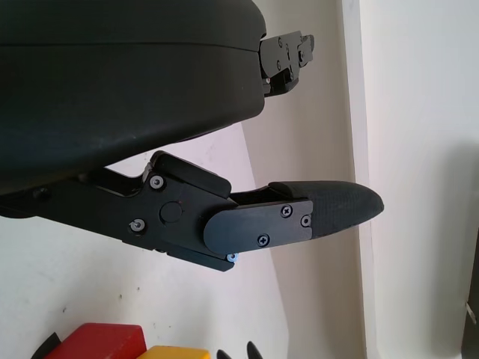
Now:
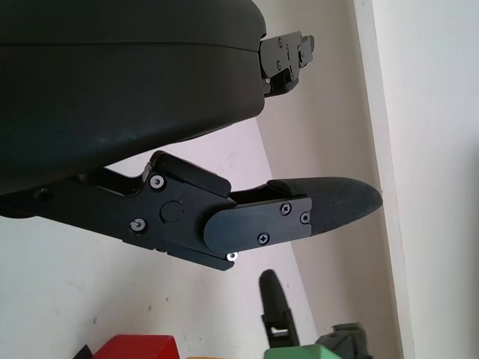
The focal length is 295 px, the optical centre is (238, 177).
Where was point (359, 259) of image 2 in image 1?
[329, 255]
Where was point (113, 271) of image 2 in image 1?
[85, 262]
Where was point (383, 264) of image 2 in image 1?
[351, 261]
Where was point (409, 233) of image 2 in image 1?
[377, 234]
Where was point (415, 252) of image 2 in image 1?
[381, 252]
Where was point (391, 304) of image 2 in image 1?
[356, 299]
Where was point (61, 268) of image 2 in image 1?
[33, 259]
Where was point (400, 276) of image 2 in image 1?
[366, 273]
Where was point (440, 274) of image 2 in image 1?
[402, 273]
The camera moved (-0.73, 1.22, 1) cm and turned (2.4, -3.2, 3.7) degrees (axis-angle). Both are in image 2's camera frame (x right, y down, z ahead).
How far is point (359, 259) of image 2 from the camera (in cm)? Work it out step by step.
Match in image 1: (329, 255)
Lens distortion: small
With the camera's turn undone = (329, 255) rotated by (-2.4, 3.2, -3.7) degrees = (354, 263)
Parallax in x = 354 − 359 = -5 px, too small to triangulate
Depth by eye ≈ 62.1 cm
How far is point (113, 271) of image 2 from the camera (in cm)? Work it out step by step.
Match in image 1: (85, 262)
Lens distortion: small
With the camera's turn undone = (85, 262) rotated by (-2.4, 3.2, -3.7) degrees = (109, 282)
Parallax in y = 282 − 271 = 11 px
Pixels from centre = 282 − 177 = 105 px
Depth = (focal length × move down − pixels from centre × move ahead) ÷ parallax = (295 × 1.22 − 105 × 1) ÷ 11 = (359.9 − 105) ÷ 11 = 254.9 ÷ 11 = 23.2 cm
